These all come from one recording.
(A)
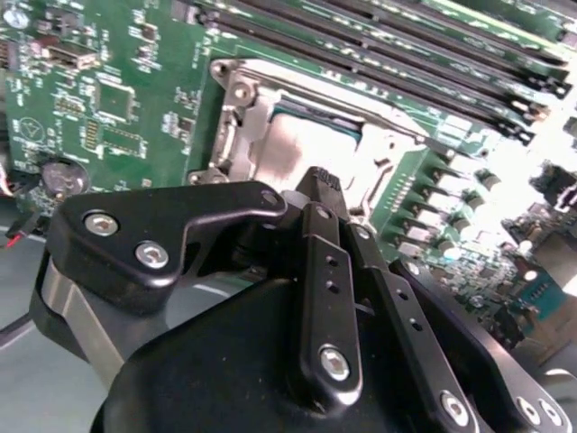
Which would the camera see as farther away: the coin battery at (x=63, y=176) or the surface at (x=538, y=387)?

My answer is the coin battery at (x=63, y=176).

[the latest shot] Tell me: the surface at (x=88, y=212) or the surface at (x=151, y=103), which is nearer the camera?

The surface at (x=88, y=212).

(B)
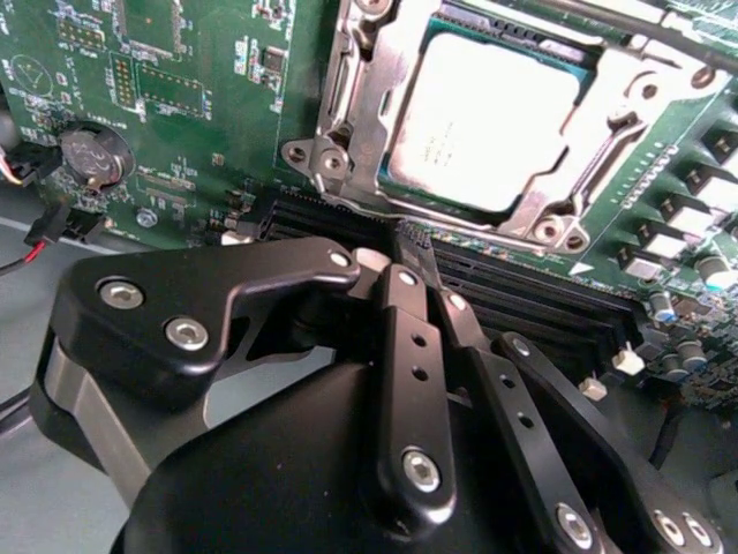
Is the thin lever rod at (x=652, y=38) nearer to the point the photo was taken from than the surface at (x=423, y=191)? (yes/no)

yes

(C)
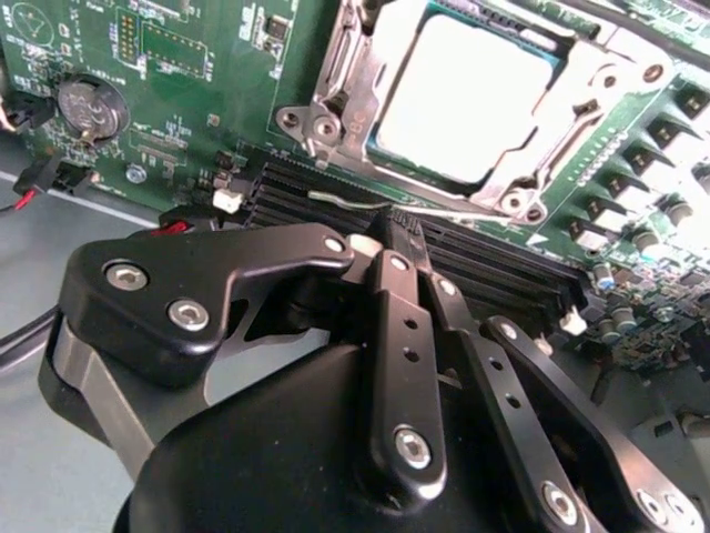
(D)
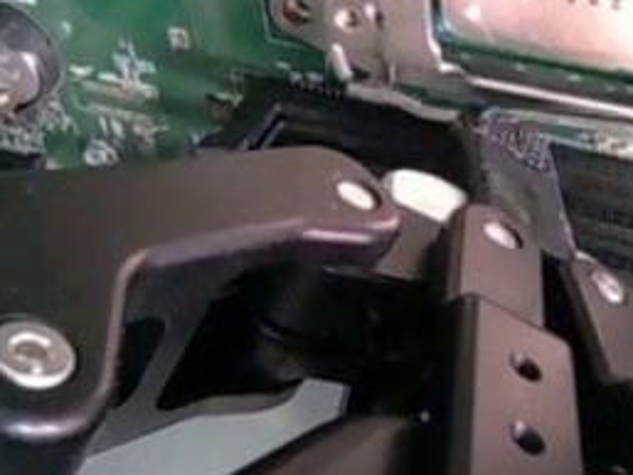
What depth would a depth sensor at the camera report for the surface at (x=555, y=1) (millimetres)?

That's 128mm.

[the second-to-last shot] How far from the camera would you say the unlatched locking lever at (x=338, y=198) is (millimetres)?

Maybe 164mm.

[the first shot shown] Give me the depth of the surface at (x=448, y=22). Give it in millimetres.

That's 137mm.

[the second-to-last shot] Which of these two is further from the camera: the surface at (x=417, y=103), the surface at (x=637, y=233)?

The surface at (x=637, y=233) sits farther back.

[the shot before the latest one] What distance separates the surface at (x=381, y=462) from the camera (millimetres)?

Roughly 62mm from the viewpoint.

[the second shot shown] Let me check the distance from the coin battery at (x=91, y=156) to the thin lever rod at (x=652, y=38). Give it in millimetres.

The distance is about 164mm.

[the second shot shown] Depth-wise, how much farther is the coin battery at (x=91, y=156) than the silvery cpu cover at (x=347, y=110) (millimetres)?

The coin battery at (x=91, y=156) is 25mm farther back.

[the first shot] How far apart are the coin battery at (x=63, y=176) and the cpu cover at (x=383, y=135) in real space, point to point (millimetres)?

About 160mm apart.

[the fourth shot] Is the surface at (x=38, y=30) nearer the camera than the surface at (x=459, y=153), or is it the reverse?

The surface at (x=459, y=153) is nearer the lens.

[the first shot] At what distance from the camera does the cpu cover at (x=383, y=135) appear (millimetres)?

It's roughly 160mm from the lens.

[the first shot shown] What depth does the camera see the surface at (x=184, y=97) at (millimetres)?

That's 163mm.

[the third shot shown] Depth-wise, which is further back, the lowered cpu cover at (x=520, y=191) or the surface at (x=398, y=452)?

The lowered cpu cover at (x=520, y=191) is further away.

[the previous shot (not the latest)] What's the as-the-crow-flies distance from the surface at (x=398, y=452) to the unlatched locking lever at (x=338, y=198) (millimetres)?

Around 114mm, point to point.

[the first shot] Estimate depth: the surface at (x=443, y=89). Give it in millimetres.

152mm or so.

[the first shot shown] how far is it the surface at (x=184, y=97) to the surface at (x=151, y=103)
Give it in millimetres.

I get 16mm.

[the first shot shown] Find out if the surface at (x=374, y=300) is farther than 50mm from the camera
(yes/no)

yes

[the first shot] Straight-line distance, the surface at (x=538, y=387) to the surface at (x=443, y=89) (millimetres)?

116mm

